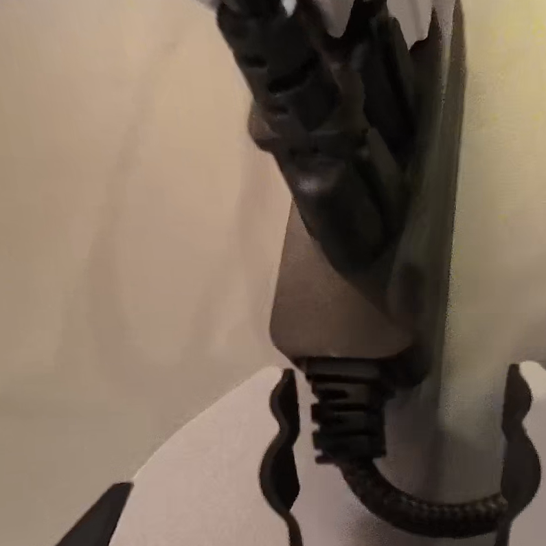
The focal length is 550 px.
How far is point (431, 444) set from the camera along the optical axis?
142mm

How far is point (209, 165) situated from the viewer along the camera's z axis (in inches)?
8.44

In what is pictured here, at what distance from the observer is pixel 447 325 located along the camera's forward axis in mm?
154

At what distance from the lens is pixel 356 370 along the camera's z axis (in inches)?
4.90

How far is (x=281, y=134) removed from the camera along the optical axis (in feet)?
0.38

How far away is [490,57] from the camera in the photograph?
184 millimetres

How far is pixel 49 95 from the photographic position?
260 mm

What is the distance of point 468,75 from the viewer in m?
0.18
